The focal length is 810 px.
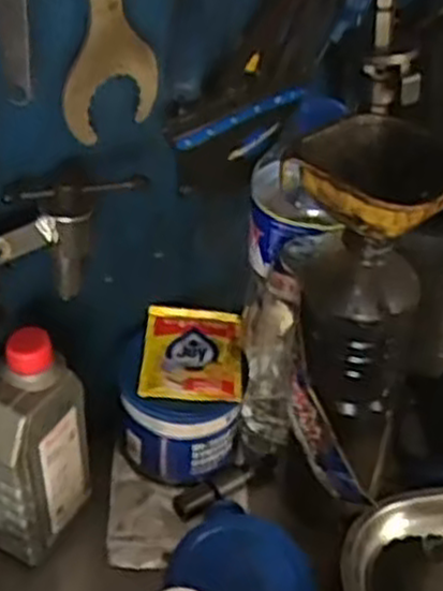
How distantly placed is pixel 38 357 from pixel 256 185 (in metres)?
0.206

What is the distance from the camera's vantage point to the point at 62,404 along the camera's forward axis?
563 mm

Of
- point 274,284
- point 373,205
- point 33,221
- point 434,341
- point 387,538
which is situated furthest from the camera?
point 434,341

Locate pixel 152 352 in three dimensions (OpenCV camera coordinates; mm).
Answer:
(-56, 46, 660)

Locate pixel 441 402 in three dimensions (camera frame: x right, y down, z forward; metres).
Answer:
(0.202, 0.098, 0.773)

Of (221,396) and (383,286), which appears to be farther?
(221,396)

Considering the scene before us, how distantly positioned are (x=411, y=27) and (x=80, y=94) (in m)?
0.341

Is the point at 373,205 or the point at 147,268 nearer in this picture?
the point at 373,205

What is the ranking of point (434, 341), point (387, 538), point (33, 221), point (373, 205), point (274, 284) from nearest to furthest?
point (373, 205)
point (33, 221)
point (274, 284)
point (387, 538)
point (434, 341)

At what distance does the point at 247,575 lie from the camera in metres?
0.620

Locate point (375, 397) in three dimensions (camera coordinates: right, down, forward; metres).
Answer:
(0.103, 0.068, 0.562)

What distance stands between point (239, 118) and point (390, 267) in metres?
0.150

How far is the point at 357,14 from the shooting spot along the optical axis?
607 millimetres

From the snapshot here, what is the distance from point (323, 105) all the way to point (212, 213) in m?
0.192

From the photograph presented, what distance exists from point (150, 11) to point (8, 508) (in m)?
0.356

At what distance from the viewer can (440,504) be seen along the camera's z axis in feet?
2.134

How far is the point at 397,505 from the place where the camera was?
25.30 inches

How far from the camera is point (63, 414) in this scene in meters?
0.567

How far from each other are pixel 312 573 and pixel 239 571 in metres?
0.054

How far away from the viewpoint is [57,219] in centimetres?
52.1

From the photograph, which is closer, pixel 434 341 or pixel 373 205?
pixel 373 205

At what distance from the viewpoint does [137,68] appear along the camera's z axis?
0.525 metres

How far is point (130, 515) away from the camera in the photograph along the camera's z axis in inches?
25.65
